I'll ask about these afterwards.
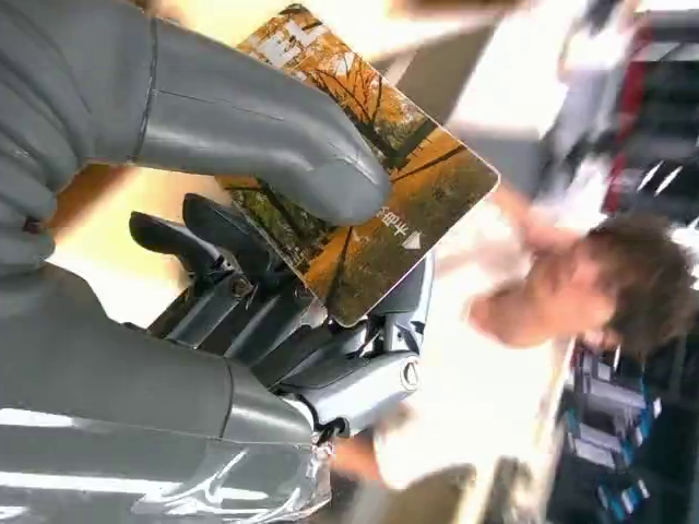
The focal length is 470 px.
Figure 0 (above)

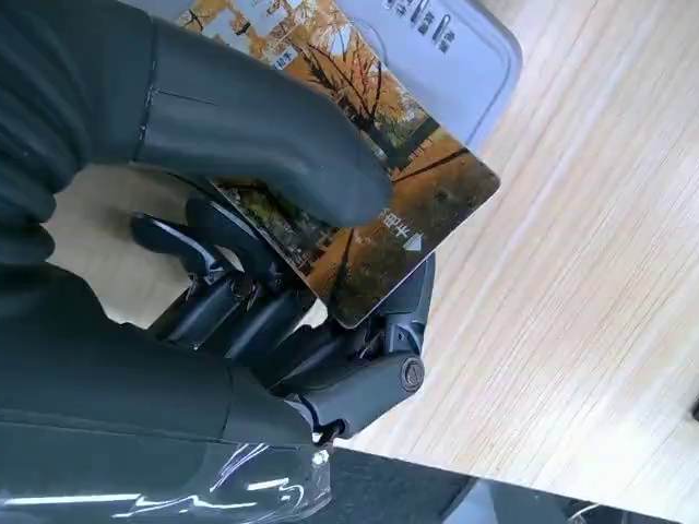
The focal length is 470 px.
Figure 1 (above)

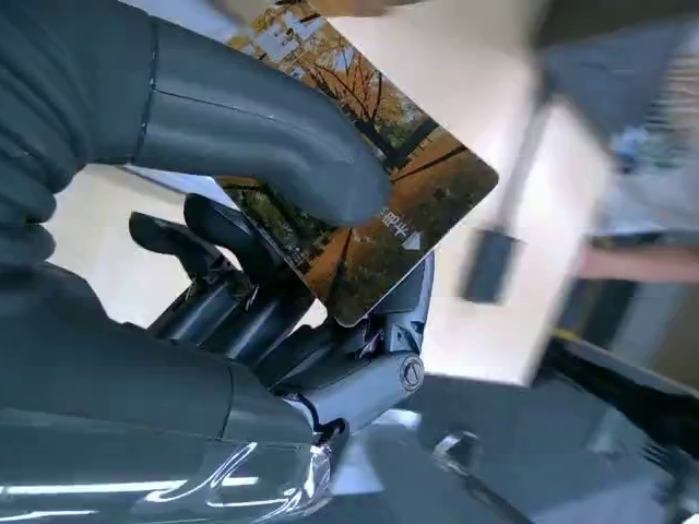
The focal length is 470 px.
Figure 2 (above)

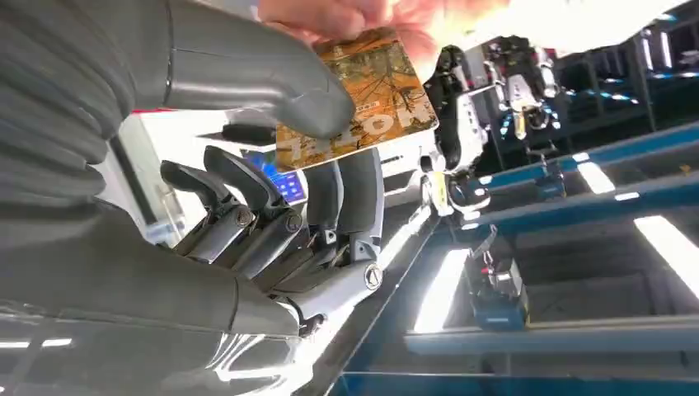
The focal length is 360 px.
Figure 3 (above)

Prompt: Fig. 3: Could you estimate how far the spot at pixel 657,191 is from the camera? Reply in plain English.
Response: It's roughly 139.6 in from the lens.

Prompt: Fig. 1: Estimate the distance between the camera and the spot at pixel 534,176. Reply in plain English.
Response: I'd estimate 8.1 in.

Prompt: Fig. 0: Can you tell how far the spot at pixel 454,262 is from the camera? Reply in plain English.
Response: The depth is 35.8 in.

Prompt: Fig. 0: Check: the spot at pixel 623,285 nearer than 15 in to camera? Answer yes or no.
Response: no

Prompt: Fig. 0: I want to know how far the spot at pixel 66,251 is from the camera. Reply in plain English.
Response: Somewhere near 16.6 in.

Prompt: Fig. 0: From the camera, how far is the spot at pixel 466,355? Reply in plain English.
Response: It's roughly 35.0 in from the lens.

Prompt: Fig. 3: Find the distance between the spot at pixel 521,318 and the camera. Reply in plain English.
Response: 79.8 in or so.

